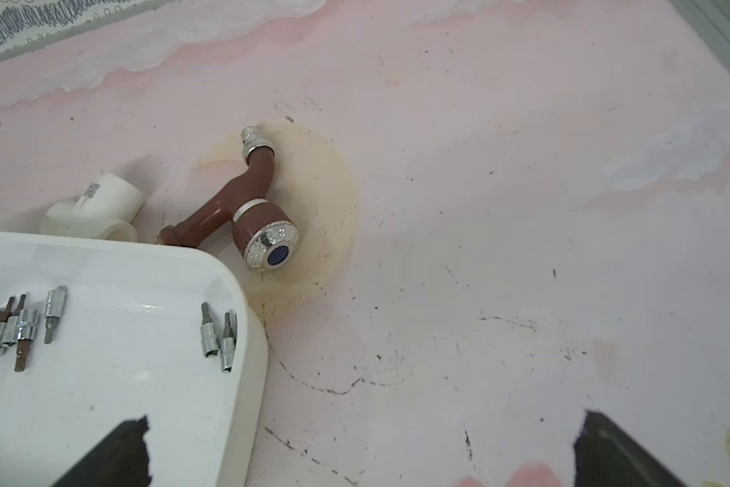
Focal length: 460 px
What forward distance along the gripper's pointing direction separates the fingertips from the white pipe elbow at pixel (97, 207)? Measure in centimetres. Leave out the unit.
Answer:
21.4
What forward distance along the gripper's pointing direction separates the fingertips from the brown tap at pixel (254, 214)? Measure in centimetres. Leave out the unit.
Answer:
19.0
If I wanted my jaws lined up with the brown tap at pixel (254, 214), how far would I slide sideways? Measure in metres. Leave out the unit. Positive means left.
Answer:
0.068
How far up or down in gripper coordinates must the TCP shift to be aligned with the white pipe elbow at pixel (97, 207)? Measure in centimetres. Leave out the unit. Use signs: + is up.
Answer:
-7.1
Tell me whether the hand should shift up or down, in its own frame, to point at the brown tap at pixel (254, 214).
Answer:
down
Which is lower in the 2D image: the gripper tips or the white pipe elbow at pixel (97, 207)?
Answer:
the gripper tips
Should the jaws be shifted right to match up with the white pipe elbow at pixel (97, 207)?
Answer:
nope
